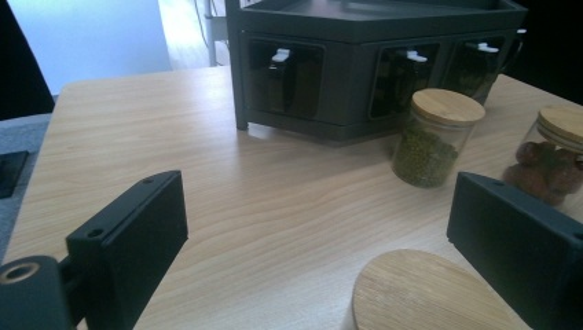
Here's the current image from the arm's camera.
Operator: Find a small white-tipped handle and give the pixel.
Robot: (x=279, y=55)
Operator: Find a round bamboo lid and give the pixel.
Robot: (x=431, y=292)
